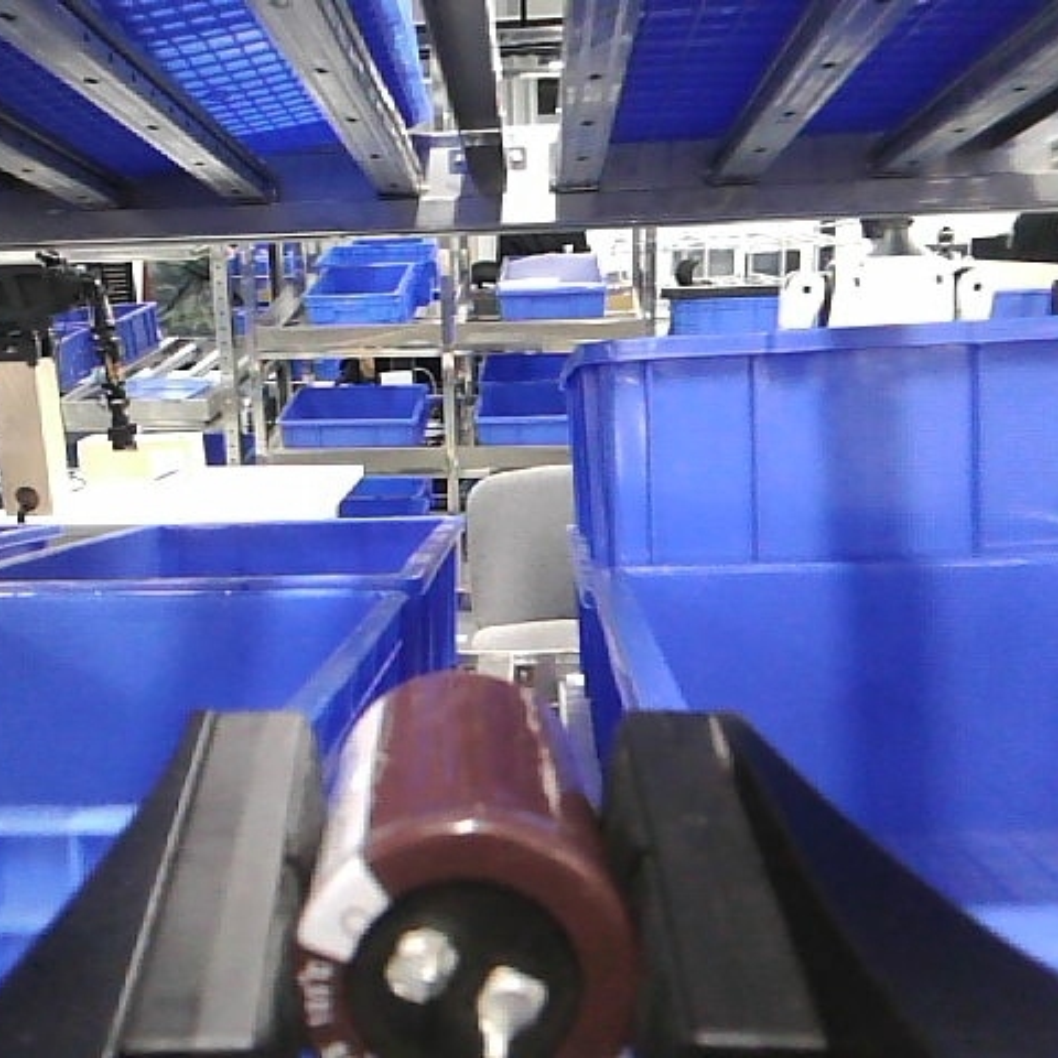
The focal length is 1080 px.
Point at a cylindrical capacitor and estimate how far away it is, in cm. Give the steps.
Position in the image: (463, 926)
Endpoints: (318, 865), (605, 865)
Apparent size = 605 - 318 = 287 px
Physical size ≈ 2.5 cm
Depth = focal length × physical size / apparent size = 1080 × 2.5 / 287 = 9.4 cm
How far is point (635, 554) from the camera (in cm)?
66.7
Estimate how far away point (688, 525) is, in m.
0.661
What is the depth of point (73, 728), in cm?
69.4
